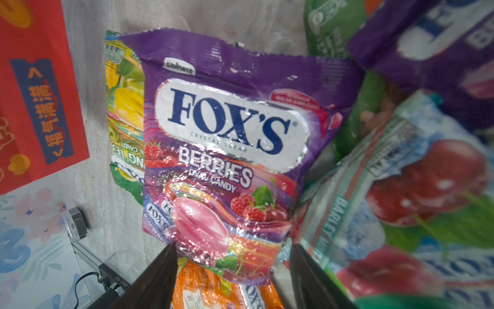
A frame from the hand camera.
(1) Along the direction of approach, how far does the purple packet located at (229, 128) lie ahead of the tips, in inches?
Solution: 1.6 in
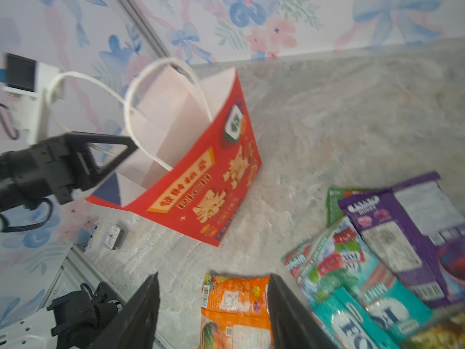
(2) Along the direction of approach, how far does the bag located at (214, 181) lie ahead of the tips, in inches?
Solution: 7.4 in
